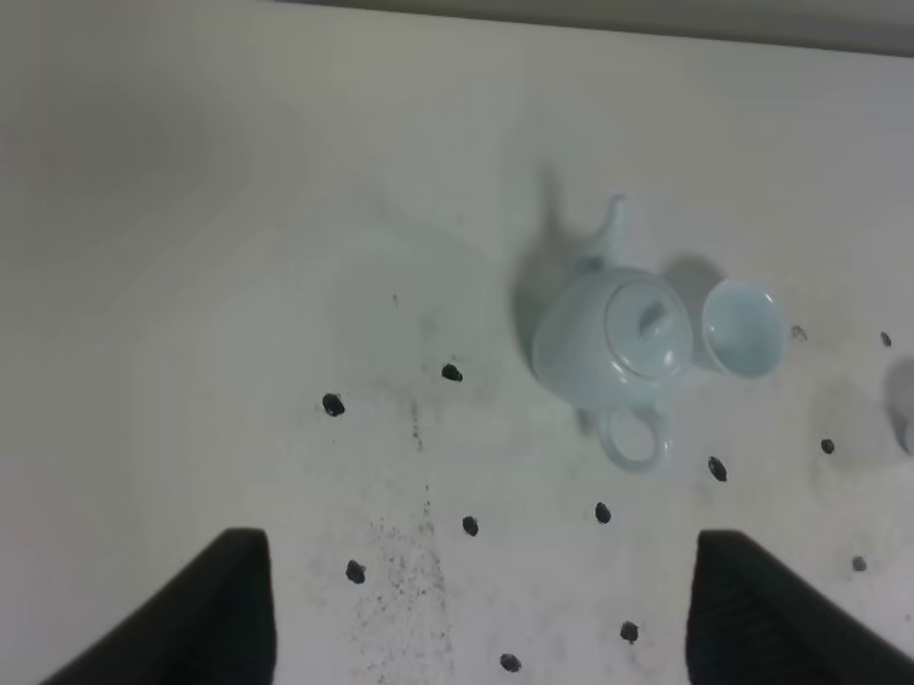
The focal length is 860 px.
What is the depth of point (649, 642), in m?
0.46
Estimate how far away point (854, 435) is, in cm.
54.9
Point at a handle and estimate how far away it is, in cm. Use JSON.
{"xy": [636, 467], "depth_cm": 47.4}
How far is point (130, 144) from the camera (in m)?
0.40
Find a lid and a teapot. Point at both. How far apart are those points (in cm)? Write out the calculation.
Lid: at (649, 328), depth ≈ 39.7 cm
Teapot: at (610, 348), depth ≈ 39.3 cm
Gap across the image ≈ 2.0 cm
Depth gap = 39.7 - 39.3 = 0.4 cm
Total distance = √(gap across the image² + depth gap²) = √(2.0² + 0.4²) = 2.0 cm
